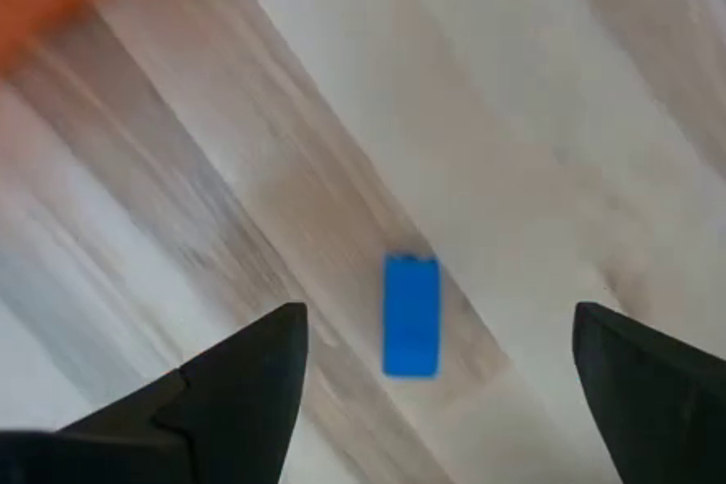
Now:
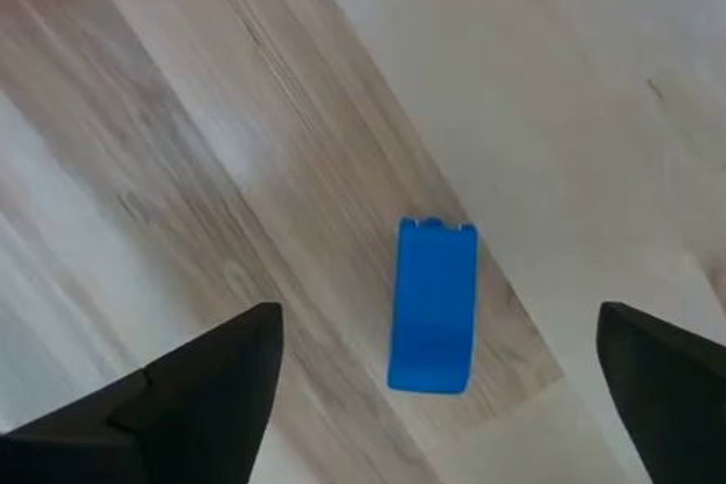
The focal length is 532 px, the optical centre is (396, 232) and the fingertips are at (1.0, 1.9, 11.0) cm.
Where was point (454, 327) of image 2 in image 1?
[427, 330]
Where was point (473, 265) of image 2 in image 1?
[437, 286]
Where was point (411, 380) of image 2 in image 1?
[398, 370]
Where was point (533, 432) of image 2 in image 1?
[493, 409]
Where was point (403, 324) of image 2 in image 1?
[391, 331]
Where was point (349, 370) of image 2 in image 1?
[352, 364]
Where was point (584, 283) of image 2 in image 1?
[520, 288]
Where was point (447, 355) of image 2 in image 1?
[423, 351]
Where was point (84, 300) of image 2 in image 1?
[156, 326]
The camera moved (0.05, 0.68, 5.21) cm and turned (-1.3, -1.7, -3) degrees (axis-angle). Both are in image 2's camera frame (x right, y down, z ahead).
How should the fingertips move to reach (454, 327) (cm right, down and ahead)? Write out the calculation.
Match in image 1: (427, 330)
Lens distortion: small
Corrected for the turn = (427, 330) rotated by (1.3, 1.7, 3) degrees = (438, 320)
Parallax in x = 438 - 454 = -16 px
Pixels from centre = 438 - 396 = 42 px
Depth = (focal length × move right - pixels from centre × move ahead) / parallax = (532 × 0.05 - 42 × 5.21) / (-16) = (26.6 - 218.82) / (-16) = -192.22 / (-16) = 12.0 cm
Right of the camera = (x - centre x) × depth / focal length = (454 - 396) × 12.0 / 532 = 1.3 cm
Down from the camera = (y - centre y) × depth / focal length = (327 - 232) × 12.0 / 532 = 2.1 cm
From the fingertips = (right, down, depth) - fingertips = (1.3, 2.1, 12.0) - (1.0, 1.9, 11.0) = (0.3, 0.2, 1.0) cm
If I closed now, would that point be between the fingertips? maybe
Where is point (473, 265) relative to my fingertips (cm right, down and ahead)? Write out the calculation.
Match in image 1: (437, 286)
Lens distortion: small
Corrected for the turn = (437, 286) rotated by (1.3, 1.7, 3) degrees = (450, 276)
Parallax in x = 450 - 473 = -23 px
Pixels from centre = 450 - 396 = 54 px
Depth = (focal length × move right - pixels from centre × move ahead) / parallax = (532 × 0.05 - 54 × 5.21) / (-23) = (26.6 - 281.34) / (-23) = -254.74 / (-23) = 11.1 cm
Right of the camera = (x - centre x) × depth / focal length = (473 - 396) × 11.1 / 532 = 1.6 cm
Down from the camera = (y - centre y) × depth / focal length = (265 - 232) × 11.1 / 532 = 0.7 cm
From the fingertips = (right, down, depth) - fingertips = (1.6, 0.7, 11.1) - (1.0, 1.9, 11.0) = (0.6, -1.2, 0.1) cm
If I closed now, would that point be between the fingertips? maybe
